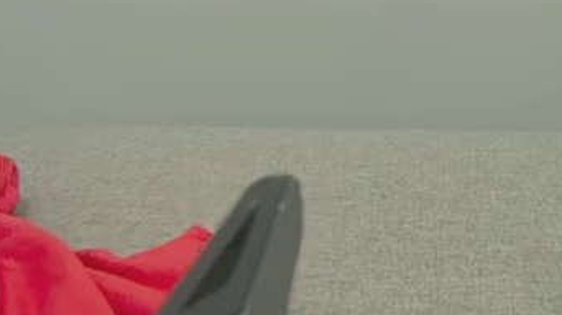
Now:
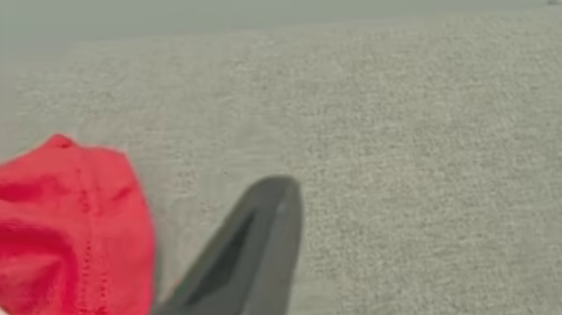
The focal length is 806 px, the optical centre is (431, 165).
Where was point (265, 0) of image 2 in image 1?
[368, 91]
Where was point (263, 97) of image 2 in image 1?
[383, 206]
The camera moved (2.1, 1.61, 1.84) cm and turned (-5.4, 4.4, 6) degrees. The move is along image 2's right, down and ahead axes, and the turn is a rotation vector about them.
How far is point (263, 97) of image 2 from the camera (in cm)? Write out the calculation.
Match in image 1: (383, 206)
Lens distortion: small
Corrected for the turn = (383, 206) rotated by (5.4, -4.4, -6) degrees = (321, 138)
Shift in x = 321 − 263 = 58 px
Pixels from centre = 321 − 431 = -110 px
Depth = (focal length × move right − pixels from centre × move ahead) ÷ shift = (806 × 2.1 − (-110) × 1.84) ÷ 58 = (1692.6 − (-202.4)) ÷ 58 = 1895 ÷ 58 = 32.7 cm
